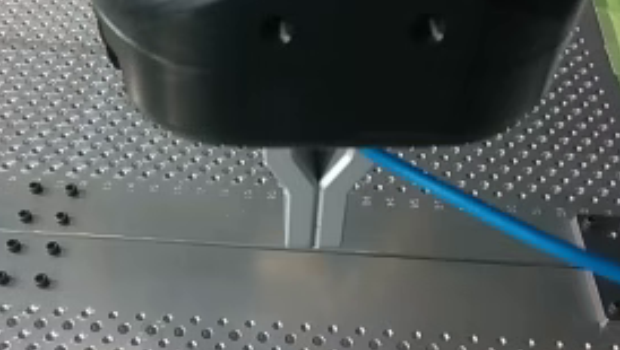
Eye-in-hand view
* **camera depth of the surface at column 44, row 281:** 49.9 centimeters
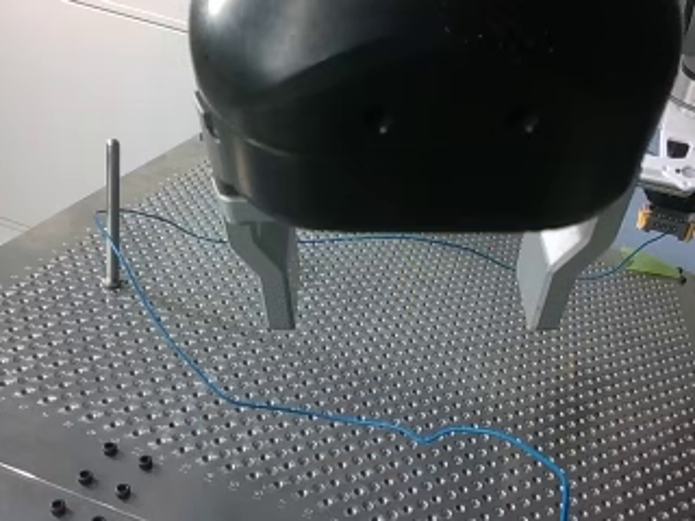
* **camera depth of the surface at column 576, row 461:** 59.1 centimeters
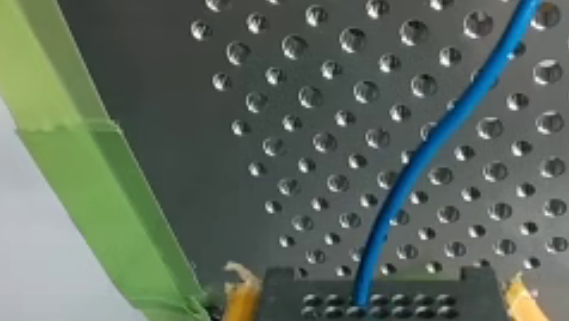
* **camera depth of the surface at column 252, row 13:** 24.0 centimeters
